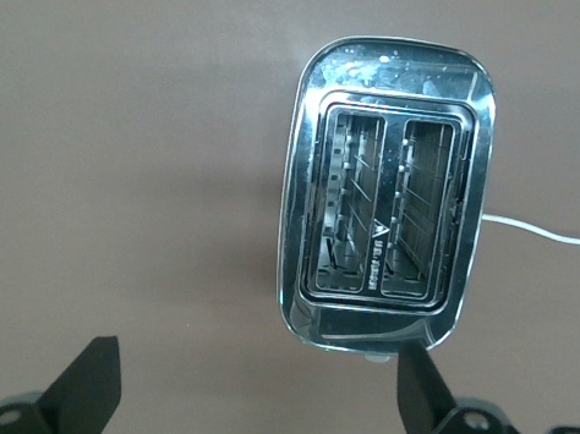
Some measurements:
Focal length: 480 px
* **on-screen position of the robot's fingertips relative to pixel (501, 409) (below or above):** above
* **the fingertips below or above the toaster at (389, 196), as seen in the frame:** below
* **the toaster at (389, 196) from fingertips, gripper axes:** right: 8.6 cm, up: 2.3 cm, forward: 20.3 cm
